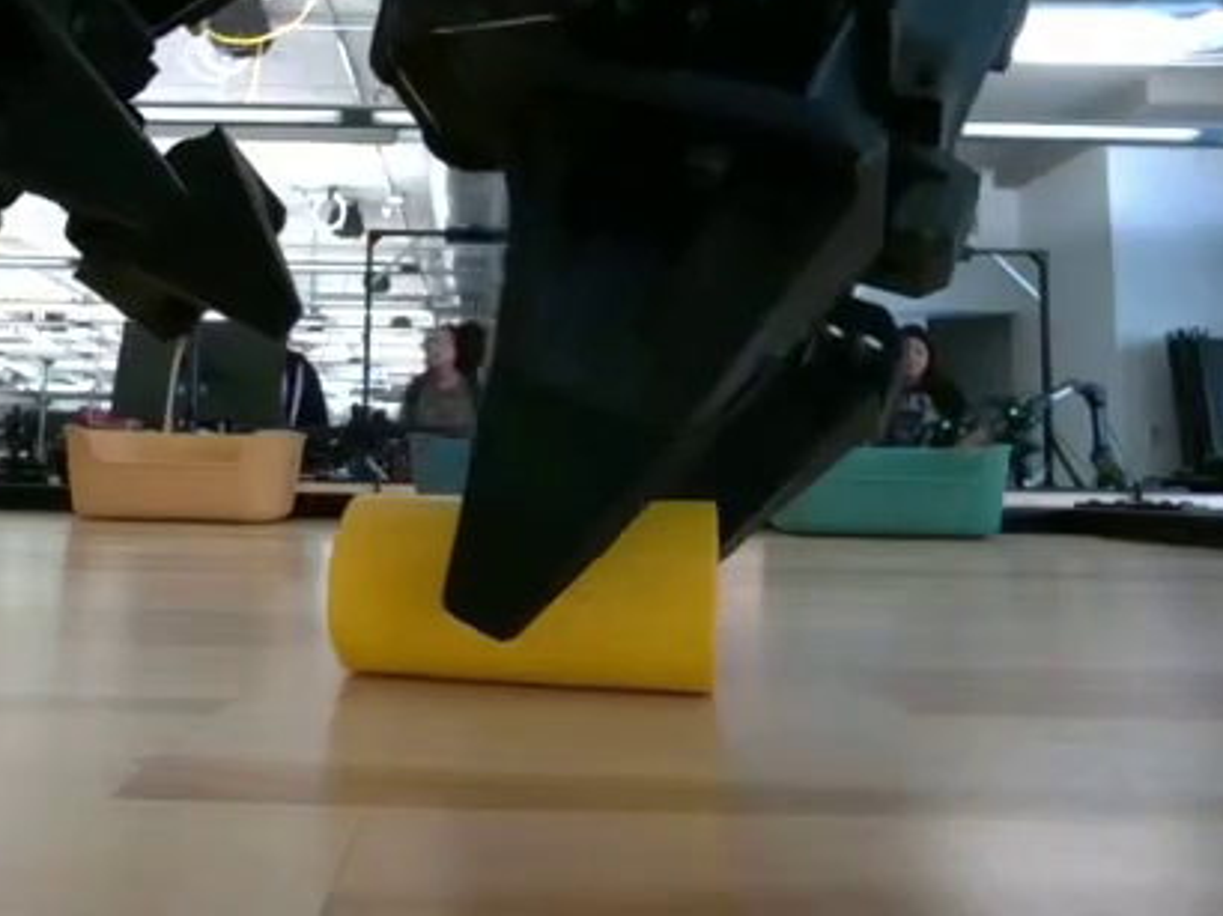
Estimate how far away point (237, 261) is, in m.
0.251
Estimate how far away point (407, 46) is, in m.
0.182
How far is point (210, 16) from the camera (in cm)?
29.3
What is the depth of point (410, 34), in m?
0.180
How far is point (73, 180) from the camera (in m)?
0.193
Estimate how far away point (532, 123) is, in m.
0.131
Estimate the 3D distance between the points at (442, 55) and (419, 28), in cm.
0.9
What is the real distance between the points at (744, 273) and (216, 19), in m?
0.232
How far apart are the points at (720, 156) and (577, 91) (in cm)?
2.0
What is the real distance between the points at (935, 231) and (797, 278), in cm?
7.2
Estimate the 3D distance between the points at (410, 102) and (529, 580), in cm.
11.4
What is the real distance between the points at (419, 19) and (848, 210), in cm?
9.9
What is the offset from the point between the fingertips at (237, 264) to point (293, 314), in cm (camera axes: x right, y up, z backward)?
0.8, -1.0, -2.3
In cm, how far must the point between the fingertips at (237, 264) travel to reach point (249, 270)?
3.1
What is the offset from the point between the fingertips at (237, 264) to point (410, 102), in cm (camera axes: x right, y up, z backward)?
4.0, 3.2, 1.5
